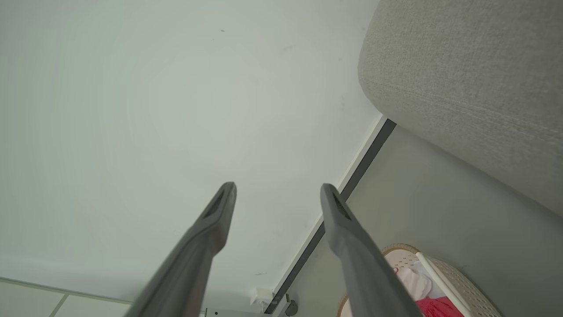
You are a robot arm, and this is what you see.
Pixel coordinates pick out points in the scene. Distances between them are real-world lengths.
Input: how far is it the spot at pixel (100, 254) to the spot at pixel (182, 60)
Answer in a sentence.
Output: I get 33.7 inches.
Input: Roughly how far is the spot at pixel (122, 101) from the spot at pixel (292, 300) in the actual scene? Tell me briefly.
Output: Around 39.1 inches, point to point.
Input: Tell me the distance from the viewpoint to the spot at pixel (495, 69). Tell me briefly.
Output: Close to 6.2 inches.
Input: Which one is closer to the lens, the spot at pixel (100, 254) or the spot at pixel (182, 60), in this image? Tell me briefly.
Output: the spot at pixel (182, 60)
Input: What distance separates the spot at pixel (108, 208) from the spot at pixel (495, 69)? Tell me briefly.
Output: Close to 39.8 inches.
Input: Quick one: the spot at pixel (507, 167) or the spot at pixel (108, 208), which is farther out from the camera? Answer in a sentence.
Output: The spot at pixel (108, 208), it's more distant.
